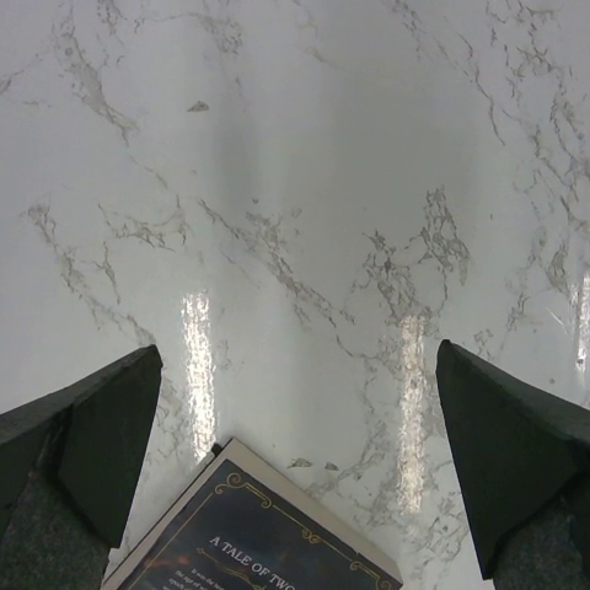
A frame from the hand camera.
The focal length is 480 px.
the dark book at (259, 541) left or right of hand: left
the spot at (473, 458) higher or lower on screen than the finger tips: lower
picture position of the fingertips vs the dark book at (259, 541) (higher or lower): higher
